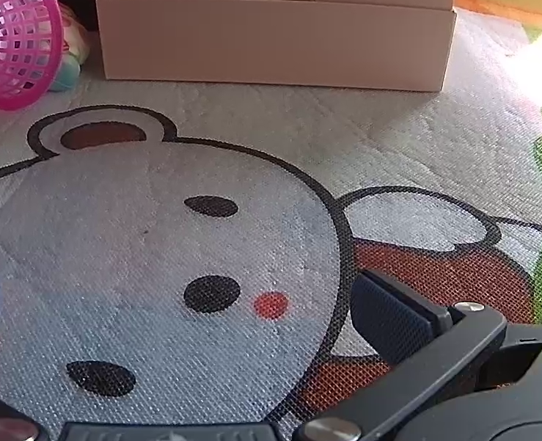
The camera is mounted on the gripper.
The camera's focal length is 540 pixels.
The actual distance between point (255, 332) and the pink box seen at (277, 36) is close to 17 centimeters.
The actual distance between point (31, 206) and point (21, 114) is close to 8 centimeters.
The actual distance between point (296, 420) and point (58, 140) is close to 18 centimeters.
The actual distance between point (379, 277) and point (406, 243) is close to 10 centimeters.
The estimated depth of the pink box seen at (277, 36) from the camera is 28 centimeters.
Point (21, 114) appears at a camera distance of 27 centimeters.
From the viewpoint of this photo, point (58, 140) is 26 centimeters away.
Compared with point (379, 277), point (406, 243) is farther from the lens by 9 centimeters.
